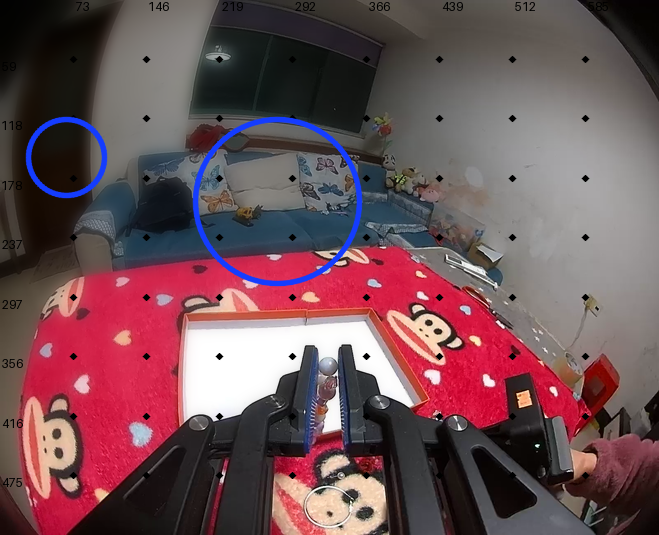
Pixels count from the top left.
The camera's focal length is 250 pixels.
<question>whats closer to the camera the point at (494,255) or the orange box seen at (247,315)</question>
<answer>orange box seen at (247,315)</answer>
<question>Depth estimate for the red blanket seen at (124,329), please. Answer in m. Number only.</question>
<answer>0.28</answer>
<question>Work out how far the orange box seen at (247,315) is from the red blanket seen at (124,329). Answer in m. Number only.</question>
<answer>0.20</answer>
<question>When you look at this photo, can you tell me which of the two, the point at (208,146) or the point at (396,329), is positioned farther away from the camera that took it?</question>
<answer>point at (208,146)</answer>
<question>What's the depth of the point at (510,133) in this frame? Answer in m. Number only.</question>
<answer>1.42</answer>
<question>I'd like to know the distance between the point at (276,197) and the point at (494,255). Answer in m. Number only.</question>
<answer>1.74</answer>
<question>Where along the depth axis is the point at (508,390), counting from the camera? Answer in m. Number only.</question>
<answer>0.17</answer>
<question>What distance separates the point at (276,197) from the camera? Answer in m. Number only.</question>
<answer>1.70</answer>
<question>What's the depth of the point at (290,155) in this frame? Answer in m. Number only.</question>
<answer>1.72</answer>
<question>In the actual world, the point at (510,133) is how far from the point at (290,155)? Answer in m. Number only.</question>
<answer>1.85</answer>
